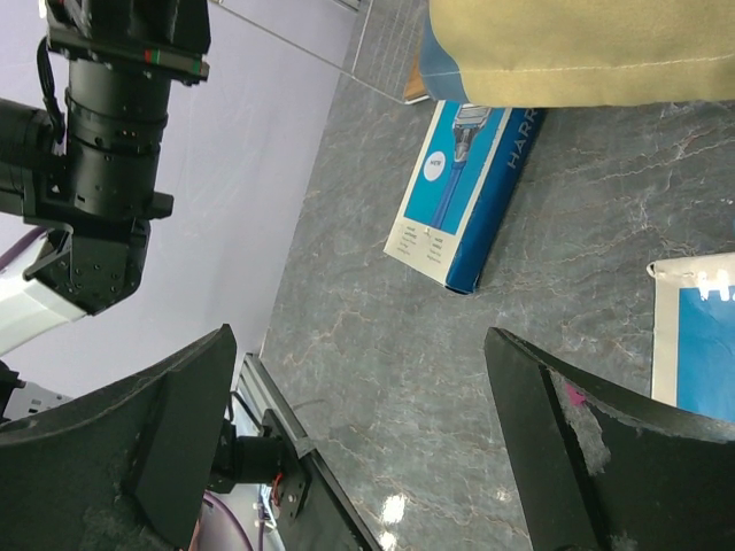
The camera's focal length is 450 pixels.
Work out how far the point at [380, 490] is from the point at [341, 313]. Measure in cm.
22.6 centimetres
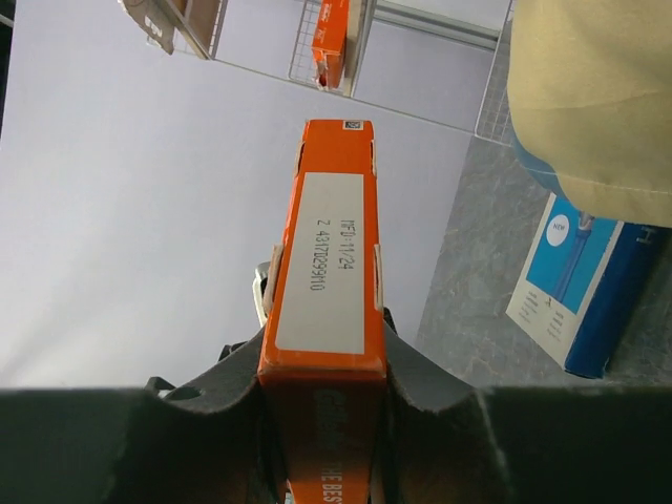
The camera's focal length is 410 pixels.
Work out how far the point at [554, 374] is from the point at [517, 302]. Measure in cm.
7.2 centimetres
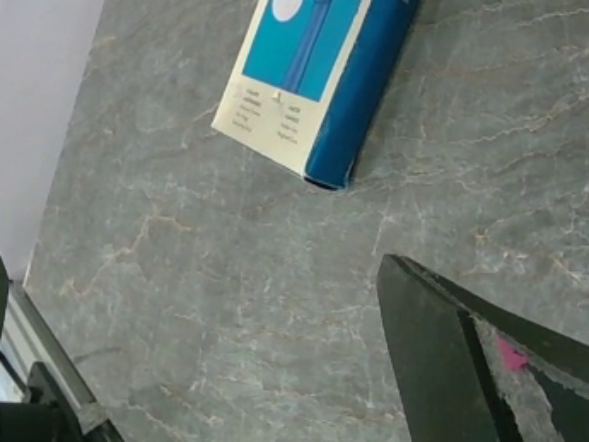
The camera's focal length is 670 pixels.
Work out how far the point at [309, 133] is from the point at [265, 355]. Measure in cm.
14.4 centimetres
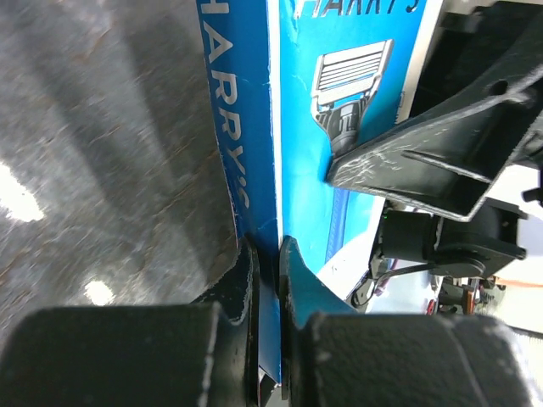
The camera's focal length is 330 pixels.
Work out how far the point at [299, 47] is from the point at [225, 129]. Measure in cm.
3.7 centimetres
